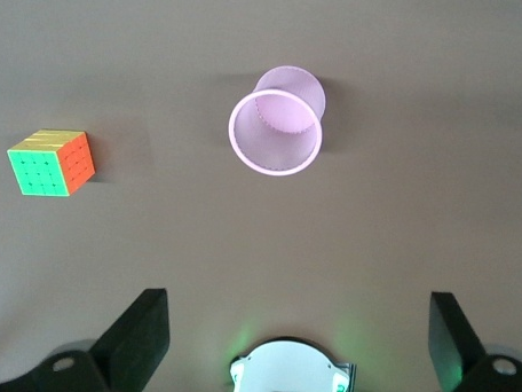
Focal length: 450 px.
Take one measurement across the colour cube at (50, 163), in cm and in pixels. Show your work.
Actual size ≈ 8.2 cm
Edges: (50, 130), (50, 196)
Apparent size = 196 - 130 = 66 px
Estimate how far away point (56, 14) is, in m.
0.49
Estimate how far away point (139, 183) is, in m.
0.57
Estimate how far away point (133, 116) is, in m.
0.53
